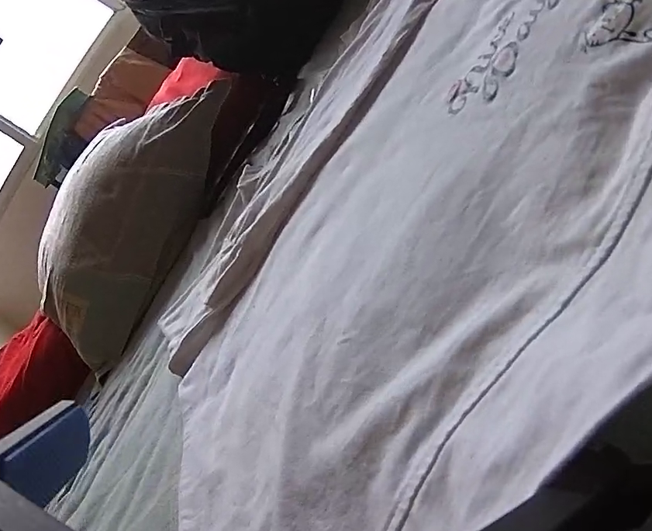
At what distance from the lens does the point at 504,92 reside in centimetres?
22.6

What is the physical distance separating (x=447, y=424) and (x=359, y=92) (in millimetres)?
277

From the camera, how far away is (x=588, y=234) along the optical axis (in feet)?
0.482

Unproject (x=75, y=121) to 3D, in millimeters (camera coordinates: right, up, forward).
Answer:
(-875, 513, 1861)

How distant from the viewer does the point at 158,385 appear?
17.90 inches

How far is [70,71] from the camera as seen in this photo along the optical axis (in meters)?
2.417

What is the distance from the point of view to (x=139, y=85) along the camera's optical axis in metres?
1.851

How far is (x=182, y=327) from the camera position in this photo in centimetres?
47.5

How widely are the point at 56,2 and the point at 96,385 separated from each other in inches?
90.65

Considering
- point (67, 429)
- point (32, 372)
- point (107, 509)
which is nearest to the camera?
point (67, 429)

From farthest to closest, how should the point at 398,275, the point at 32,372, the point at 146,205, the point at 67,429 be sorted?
the point at 32,372, the point at 146,205, the point at 398,275, the point at 67,429

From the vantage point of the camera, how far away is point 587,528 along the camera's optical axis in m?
0.074

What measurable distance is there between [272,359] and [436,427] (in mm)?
132

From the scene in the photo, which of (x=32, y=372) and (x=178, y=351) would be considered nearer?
(x=178, y=351)

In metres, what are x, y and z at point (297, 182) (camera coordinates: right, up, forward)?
(-0.019, 0.056, 0.386)

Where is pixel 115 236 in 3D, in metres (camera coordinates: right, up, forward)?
(-0.293, 0.041, 0.772)

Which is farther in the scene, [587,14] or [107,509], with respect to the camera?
[107,509]

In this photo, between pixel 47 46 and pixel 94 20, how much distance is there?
25.3 centimetres

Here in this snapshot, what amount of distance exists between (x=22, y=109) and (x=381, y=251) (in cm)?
268.6

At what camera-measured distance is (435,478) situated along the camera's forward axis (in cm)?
14.0

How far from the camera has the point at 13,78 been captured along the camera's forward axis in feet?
7.676

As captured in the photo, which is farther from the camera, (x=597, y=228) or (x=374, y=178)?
(x=374, y=178)

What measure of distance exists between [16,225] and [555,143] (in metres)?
2.755
